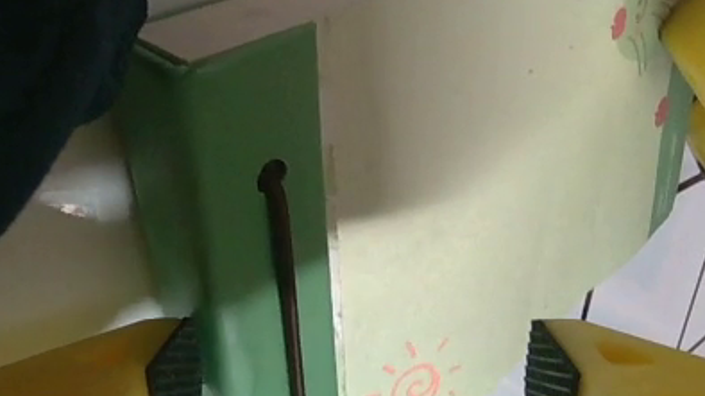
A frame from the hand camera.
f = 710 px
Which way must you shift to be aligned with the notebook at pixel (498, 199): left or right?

Right

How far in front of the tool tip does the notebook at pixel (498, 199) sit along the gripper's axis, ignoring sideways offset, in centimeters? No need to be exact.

Around 4 cm

